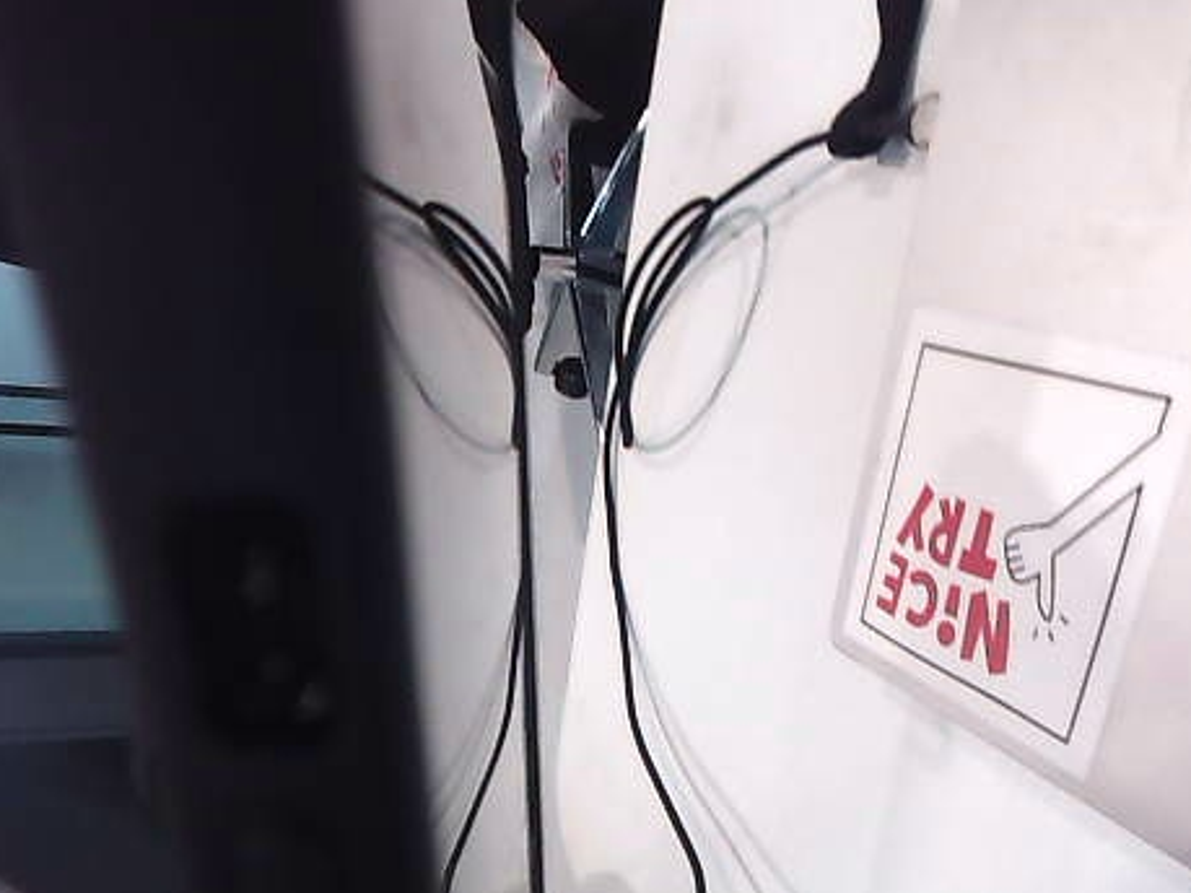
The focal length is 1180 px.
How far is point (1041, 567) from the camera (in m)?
0.267
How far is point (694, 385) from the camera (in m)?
0.446
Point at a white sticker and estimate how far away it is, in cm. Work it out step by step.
Pixel: (1013, 523)
Edges: (961, 718), (1059, 339)
Size in the image = √((1059 − 961)² + (718 − 339)²) = 391 px
True size ≈ 9.2 cm
Distance from the camera = focal length × true size ÷ size in the image = 1180 × 9.2 ÷ 391 = 27.8 cm
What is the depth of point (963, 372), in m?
0.287
